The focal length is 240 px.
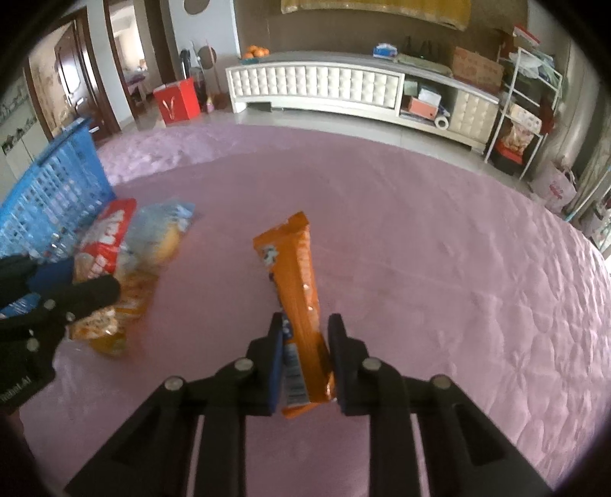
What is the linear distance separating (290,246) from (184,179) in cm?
19.6

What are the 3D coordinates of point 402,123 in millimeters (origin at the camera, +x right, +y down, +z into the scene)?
(577, -825, 1150)

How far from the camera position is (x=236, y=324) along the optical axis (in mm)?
143

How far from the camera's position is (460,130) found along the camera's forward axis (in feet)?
3.330

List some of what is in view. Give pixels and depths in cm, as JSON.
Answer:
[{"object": "pink bedspread", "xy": [439, 268], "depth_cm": 15.7}, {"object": "orange snack bar", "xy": [298, 291], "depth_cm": 11.3}]

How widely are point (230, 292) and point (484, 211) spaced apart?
25.3 cm

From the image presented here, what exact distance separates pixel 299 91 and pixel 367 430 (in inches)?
62.99

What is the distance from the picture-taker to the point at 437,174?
220mm

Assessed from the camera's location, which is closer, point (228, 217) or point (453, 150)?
point (228, 217)

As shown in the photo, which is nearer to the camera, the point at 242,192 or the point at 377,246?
the point at 377,246

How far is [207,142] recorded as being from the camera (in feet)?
0.936

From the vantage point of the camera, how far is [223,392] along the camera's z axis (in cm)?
6.3

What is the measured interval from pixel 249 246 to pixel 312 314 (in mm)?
90

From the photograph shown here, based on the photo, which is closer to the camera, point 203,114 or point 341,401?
point 341,401

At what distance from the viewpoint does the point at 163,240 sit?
164 mm

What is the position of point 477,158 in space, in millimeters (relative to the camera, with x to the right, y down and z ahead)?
(1045, -624, 1048)

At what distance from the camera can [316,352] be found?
102 millimetres

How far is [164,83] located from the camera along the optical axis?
230.1 centimetres
